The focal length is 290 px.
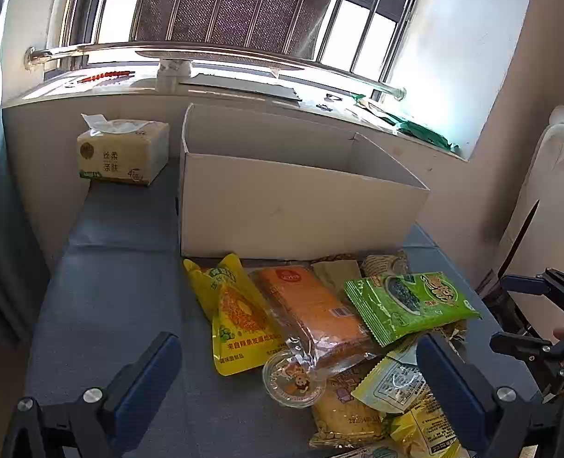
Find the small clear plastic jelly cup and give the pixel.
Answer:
(294, 379)

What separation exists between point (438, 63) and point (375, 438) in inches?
42.25

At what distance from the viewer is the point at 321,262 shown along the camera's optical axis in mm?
329

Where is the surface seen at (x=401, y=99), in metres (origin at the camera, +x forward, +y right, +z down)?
(0.977, 0.459, -0.525)

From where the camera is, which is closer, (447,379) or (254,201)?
(447,379)

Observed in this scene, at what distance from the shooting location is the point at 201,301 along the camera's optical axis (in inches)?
9.58

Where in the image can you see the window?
(232, 0)

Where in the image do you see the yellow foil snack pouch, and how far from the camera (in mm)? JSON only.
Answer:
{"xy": [237, 319], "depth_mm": 216}

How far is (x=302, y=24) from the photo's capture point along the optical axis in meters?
0.77

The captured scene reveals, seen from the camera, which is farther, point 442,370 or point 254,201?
point 254,201

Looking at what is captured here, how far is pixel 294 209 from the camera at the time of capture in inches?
11.59

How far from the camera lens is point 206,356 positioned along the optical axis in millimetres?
212

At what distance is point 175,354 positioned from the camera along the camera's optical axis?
96mm

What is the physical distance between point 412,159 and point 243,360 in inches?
25.15

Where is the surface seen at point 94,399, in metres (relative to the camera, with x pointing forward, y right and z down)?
(0.058, -0.056, 0.047)

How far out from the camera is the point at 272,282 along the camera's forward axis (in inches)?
10.64

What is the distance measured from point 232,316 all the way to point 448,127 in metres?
0.88

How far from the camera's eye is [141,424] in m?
0.06

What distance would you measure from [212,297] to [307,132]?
1.057ft

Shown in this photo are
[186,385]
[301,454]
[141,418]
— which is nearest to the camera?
[141,418]
